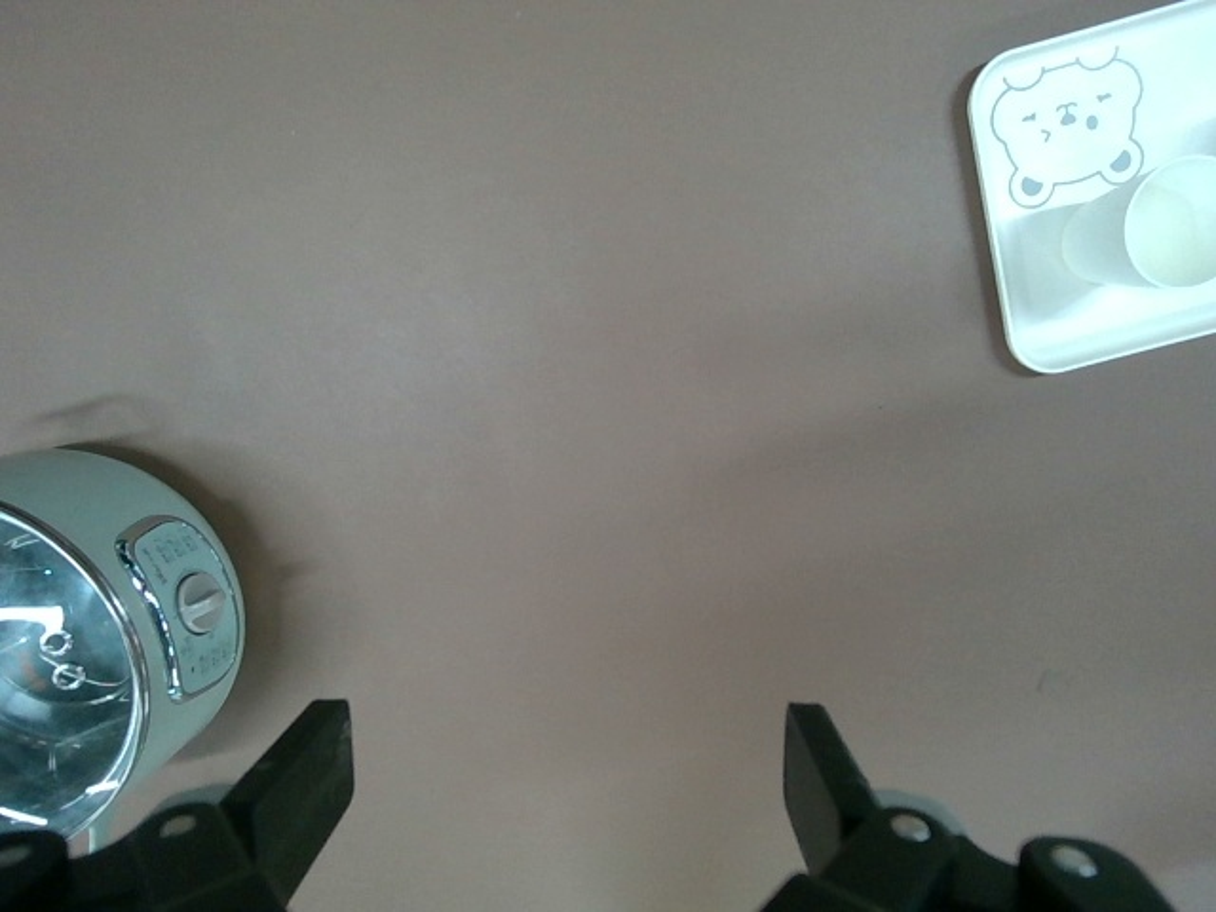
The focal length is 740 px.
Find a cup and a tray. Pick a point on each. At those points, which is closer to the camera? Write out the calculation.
Cup: at (1146, 232), depth ≈ 45.1 cm
Tray: at (1078, 113), depth ≈ 50.3 cm
Depths: 45.1 < 50.3
Closer to the camera: cup
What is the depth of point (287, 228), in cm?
52.3
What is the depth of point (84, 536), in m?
0.442
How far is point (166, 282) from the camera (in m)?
0.530
